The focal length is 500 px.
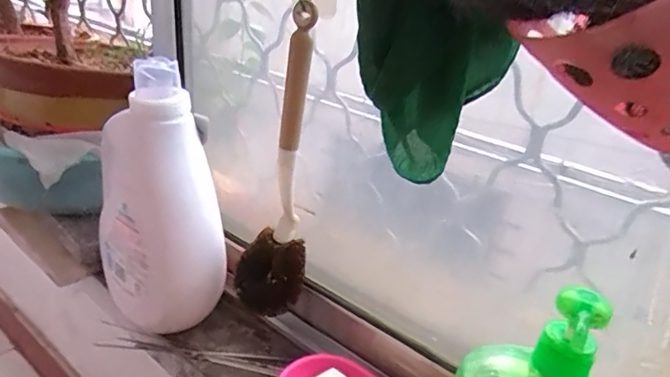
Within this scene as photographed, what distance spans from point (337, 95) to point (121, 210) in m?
0.311

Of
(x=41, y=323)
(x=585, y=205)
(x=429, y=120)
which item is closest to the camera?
(x=429, y=120)

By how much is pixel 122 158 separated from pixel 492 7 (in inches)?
16.95

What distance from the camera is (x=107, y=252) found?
2.041ft

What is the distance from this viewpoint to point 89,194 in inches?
26.83

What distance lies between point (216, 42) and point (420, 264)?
93.0 centimetres

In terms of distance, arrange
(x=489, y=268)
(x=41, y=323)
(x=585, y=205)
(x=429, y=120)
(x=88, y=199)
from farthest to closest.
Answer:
(x=41, y=323) → (x=88, y=199) → (x=489, y=268) → (x=585, y=205) → (x=429, y=120)

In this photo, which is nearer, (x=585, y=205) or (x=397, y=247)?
(x=585, y=205)

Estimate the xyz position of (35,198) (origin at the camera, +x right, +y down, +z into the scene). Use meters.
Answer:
(-0.407, 0.013, 0.681)

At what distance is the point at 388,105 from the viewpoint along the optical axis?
1.193ft

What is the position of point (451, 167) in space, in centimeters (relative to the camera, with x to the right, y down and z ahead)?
(13.8, -2.5, 59.6)

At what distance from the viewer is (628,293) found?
516 mm

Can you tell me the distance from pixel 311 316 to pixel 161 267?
179 millimetres

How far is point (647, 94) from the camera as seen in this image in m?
0.249

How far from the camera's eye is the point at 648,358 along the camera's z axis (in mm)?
377

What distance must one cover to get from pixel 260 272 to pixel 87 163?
0.304 metres

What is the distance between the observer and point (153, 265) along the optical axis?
558 millimetres

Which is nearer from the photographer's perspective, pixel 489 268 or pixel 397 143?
pixel 397 143

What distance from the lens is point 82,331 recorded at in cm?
116.4

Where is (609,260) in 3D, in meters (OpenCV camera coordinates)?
(0.281, 0.074, 0.515)

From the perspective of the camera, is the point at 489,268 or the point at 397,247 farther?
the point at 397,247

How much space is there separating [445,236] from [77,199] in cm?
49.4

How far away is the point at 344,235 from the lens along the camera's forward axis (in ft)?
2.512
